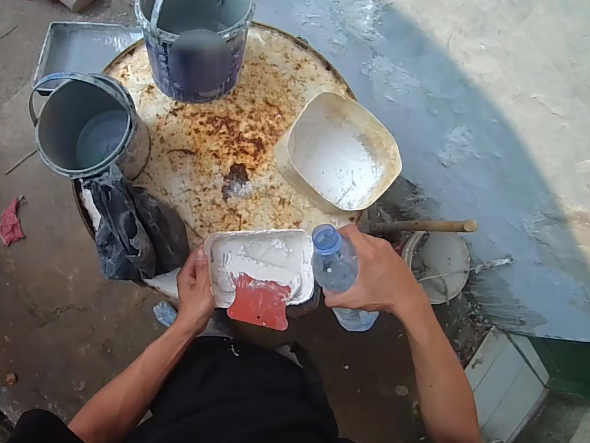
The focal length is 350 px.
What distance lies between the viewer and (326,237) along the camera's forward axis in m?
0.414

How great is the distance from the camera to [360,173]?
2.171ft

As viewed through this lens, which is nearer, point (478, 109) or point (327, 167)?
point (327, 167)

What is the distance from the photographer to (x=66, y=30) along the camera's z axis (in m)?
0.903

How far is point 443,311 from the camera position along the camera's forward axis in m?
1.719

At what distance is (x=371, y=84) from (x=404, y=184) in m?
0.503

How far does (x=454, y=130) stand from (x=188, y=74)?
31.72 inches

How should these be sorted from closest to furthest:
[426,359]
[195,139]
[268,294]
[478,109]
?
1. [426,359]
2. [268,294]
3. [195,139]
4. [478,109]

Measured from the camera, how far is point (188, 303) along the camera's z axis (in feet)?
1.581

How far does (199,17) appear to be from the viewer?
56.6cm

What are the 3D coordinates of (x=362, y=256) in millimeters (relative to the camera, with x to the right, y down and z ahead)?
(81, 41, 407)

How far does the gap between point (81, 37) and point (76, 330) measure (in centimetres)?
122.9

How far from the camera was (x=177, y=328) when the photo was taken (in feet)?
1.520

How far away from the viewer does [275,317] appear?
0.516 m

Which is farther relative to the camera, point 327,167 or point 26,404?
point 26,404

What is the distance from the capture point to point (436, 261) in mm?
1511

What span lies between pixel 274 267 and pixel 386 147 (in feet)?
0.899

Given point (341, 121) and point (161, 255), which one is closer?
point (161, 255)

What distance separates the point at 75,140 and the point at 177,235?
270 millimetres

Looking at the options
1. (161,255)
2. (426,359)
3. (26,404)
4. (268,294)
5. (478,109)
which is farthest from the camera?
(26,404)

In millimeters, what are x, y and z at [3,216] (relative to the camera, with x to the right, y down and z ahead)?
(-1332, -3, 1198)

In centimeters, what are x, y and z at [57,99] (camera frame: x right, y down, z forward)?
(-35.5, -18.5, 41.4)

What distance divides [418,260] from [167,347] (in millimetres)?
1421
